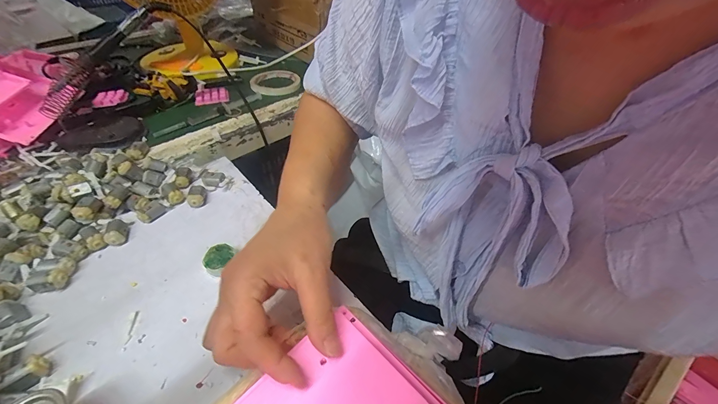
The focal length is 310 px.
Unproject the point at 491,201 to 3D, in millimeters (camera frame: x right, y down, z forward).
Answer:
(98, 0, 230)

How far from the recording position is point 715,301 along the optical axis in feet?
0.561

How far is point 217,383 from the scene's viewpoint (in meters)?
0.263

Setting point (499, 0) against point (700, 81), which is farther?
point (499, 0)

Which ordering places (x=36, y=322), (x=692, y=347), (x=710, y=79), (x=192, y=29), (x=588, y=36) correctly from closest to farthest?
1. (x=710, y=79)
2. (x=588, y=36)
3. (x=692, y=347)
4. (x=36, y=322)
5. (x=192, y=29)

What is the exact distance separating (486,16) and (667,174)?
12.5 cm

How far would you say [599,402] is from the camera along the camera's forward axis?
339mm

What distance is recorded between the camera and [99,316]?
0.301 m

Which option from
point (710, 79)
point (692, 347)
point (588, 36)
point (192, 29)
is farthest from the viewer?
point (192, 29)

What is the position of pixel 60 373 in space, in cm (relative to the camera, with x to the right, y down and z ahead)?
(-25.3, 14.6, 26.5)

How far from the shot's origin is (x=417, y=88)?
207 millimetres

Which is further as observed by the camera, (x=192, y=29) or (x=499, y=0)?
(x=192, y=29)

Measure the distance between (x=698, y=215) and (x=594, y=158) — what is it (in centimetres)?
5.2

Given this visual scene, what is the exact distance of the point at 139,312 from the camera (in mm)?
302

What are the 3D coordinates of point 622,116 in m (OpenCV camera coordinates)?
(0.134, -0.043, 0.158)

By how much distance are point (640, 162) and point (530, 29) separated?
0.089m

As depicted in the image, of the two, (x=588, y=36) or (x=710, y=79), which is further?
(x=588, y=36)

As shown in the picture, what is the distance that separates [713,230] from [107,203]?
20.75 inches

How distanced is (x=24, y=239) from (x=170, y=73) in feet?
1.311

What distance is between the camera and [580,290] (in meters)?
0.206

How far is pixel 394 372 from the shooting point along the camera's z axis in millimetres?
217

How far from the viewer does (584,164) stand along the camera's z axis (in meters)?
0.179

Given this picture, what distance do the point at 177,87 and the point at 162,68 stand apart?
0.291ft
